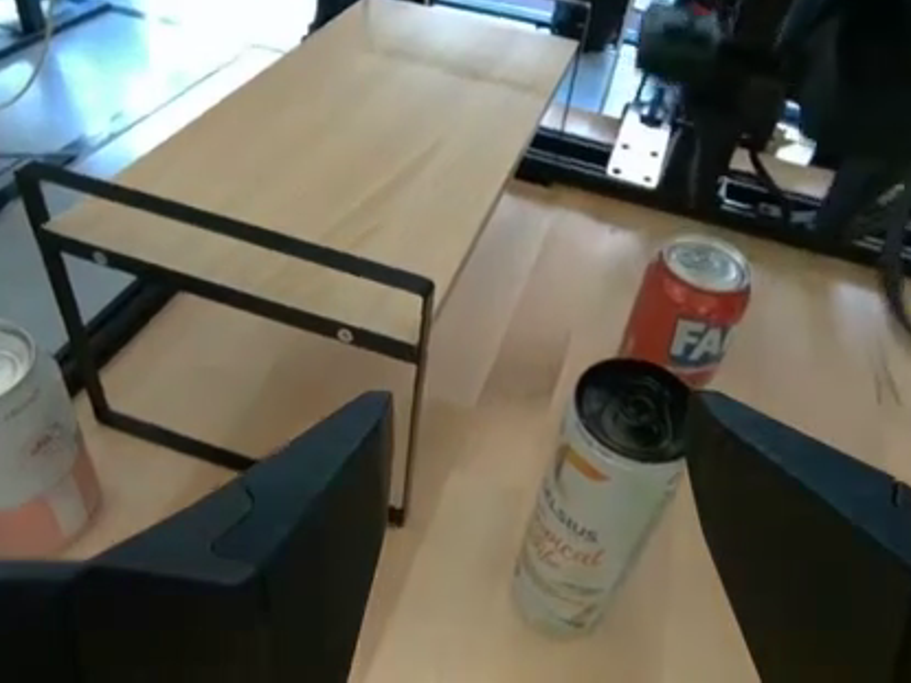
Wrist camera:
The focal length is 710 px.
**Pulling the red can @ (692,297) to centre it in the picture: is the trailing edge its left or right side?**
Right.

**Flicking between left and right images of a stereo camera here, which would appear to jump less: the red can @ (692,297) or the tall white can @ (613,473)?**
The red can.

